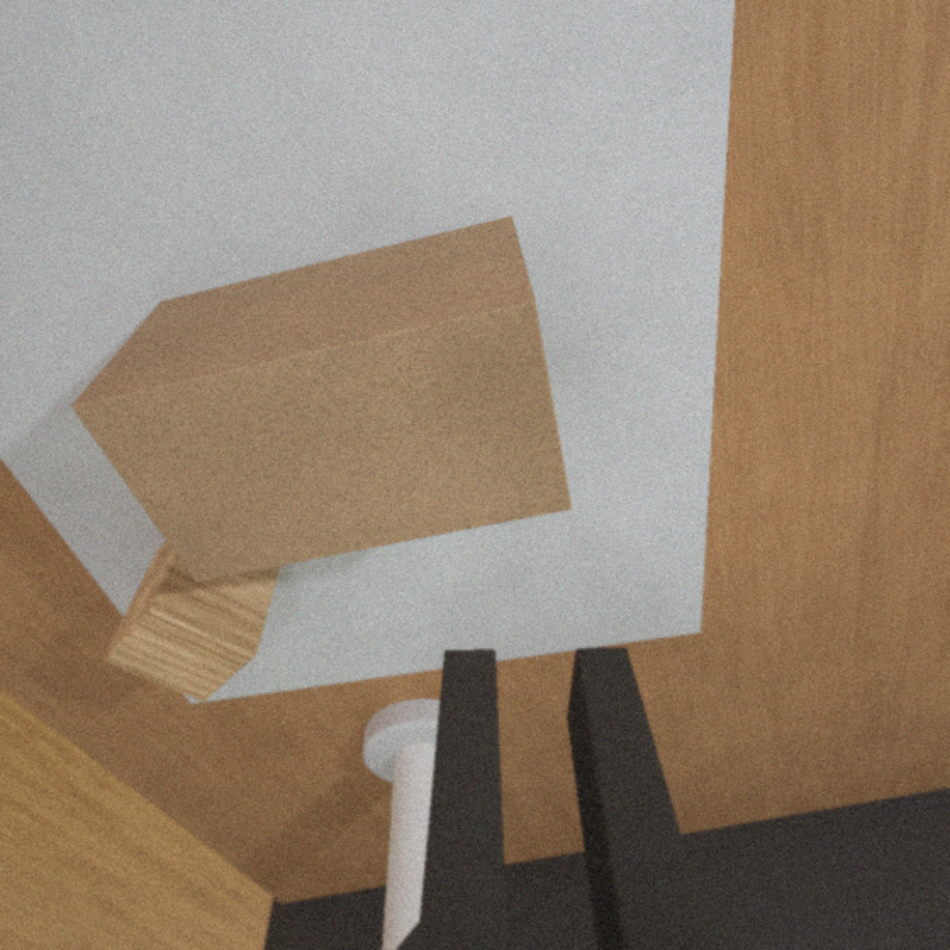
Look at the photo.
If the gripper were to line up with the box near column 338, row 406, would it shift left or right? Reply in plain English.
Going by the photo, left.
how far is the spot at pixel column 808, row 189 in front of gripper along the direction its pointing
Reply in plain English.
8.2 inches.
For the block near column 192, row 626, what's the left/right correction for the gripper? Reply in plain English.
5.5 inches left to line up with the block near column 192, row 626.
